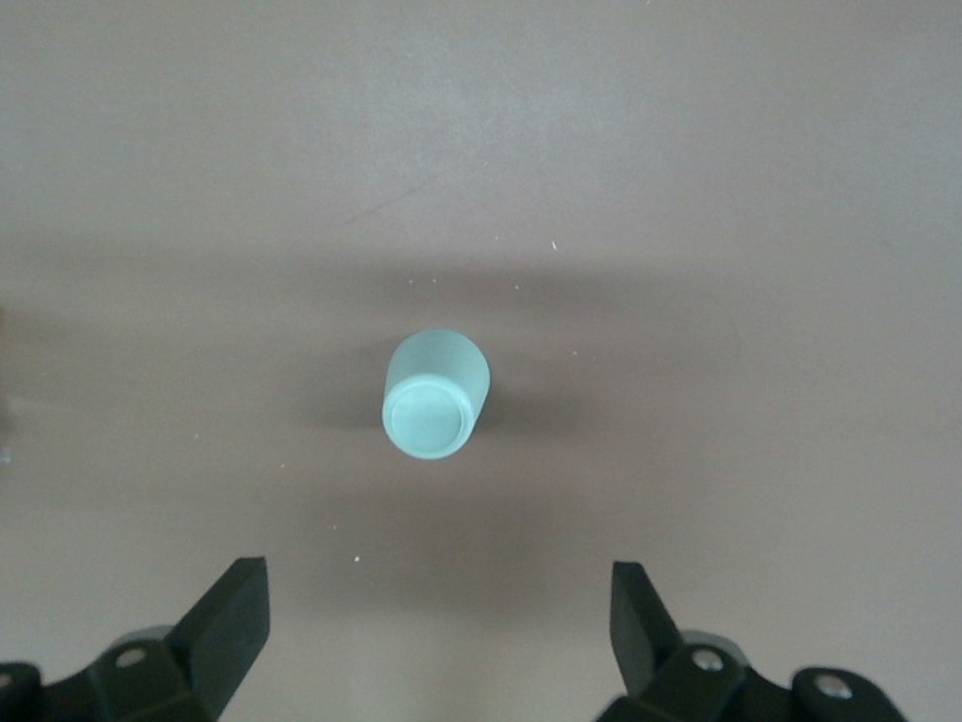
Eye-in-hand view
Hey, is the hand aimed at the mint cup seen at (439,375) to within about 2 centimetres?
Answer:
nope
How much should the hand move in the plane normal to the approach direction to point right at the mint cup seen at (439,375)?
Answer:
To center the mint cup seen at (439,375) on the tool axis, the gripper moves 0.015 metres left and 0.030 metres up.
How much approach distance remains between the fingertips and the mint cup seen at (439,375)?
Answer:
The mint cup seen at (439,375) is 0.197 metres ahead.
